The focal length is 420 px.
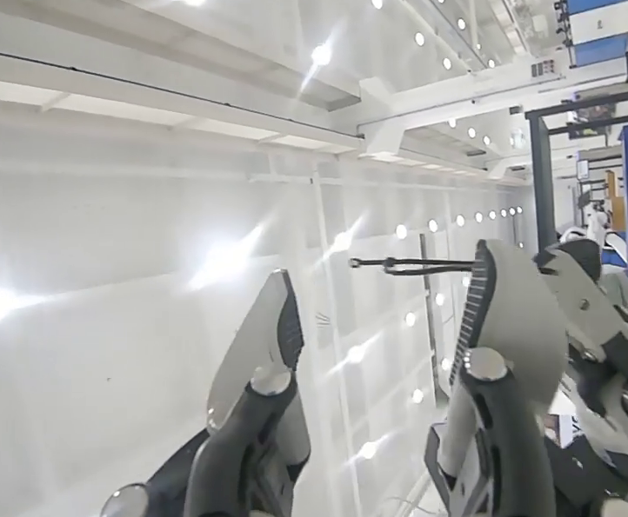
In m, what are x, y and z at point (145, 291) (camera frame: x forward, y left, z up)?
(3.895, 1.484, -0.292)

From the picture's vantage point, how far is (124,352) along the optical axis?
375.1cm

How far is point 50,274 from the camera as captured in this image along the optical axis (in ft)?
11.313

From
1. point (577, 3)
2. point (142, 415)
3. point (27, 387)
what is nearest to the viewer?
point (27, 387)

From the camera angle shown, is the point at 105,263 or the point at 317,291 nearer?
the point at 105,263

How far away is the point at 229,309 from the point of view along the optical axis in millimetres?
4392

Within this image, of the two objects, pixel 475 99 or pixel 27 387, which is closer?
pixel 27 387

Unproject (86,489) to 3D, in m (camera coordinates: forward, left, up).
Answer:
(3.453, 1.874, -1.913)

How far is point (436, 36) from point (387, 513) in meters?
7.061

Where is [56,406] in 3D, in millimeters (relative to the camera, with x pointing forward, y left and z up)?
(3403, 2048, -1179)

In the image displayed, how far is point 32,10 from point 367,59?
141.78 inches

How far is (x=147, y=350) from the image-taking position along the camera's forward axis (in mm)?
3866

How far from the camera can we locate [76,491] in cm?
340.8

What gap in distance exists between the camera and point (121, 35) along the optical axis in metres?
3.625

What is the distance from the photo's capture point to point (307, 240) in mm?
5047

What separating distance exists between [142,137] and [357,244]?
9.165 feet

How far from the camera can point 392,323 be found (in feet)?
18.982

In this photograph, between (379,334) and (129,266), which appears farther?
(379,334)

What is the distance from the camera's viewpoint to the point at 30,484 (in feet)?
10.623

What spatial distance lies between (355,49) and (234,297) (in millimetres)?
3361

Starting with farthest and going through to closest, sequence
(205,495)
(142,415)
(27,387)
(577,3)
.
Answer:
(577,3)
(142,415)
(27,387)
(205,495)

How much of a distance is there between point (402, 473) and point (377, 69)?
5630mm

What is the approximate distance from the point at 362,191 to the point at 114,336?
342.0 cm
